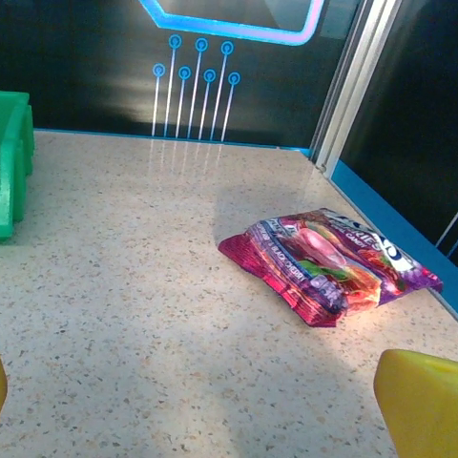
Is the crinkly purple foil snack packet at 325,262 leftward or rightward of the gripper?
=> Right
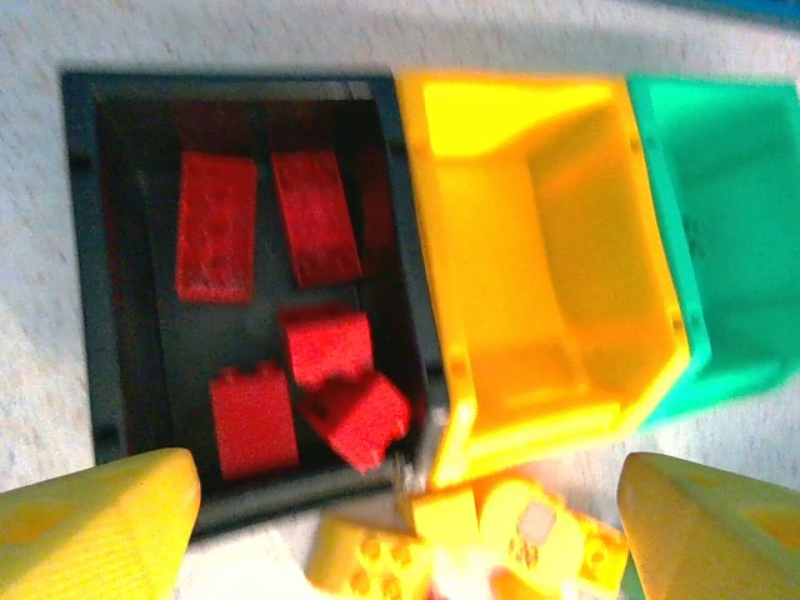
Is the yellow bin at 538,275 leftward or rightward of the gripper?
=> Right
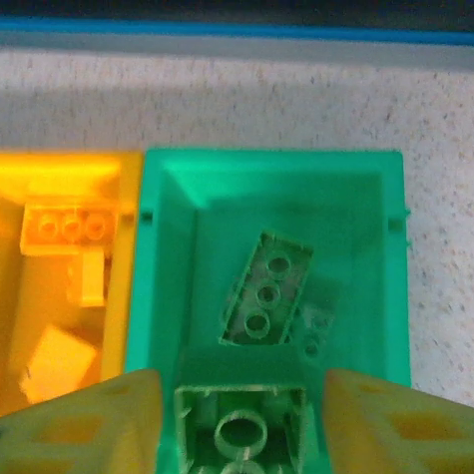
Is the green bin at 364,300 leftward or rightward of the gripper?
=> Right
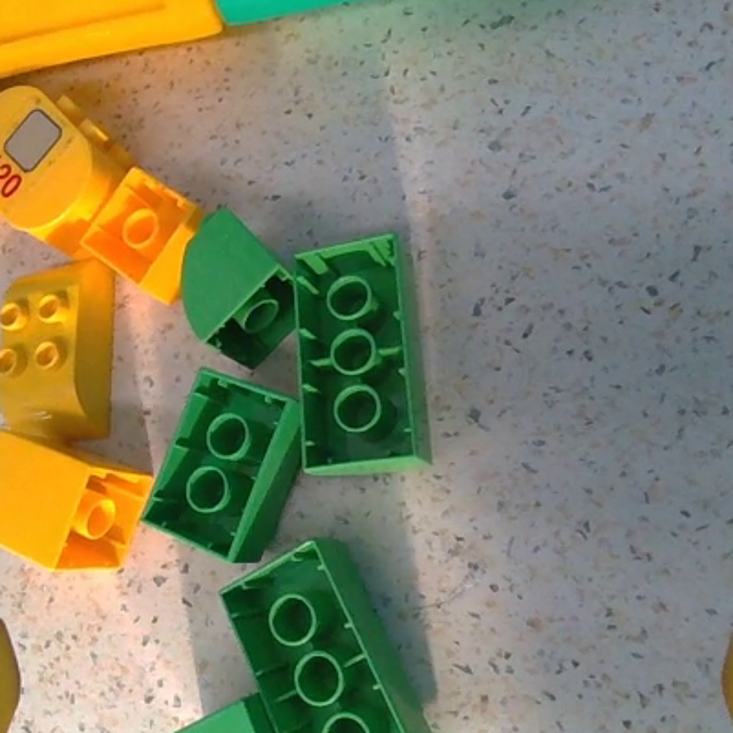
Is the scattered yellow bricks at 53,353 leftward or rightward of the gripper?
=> Left
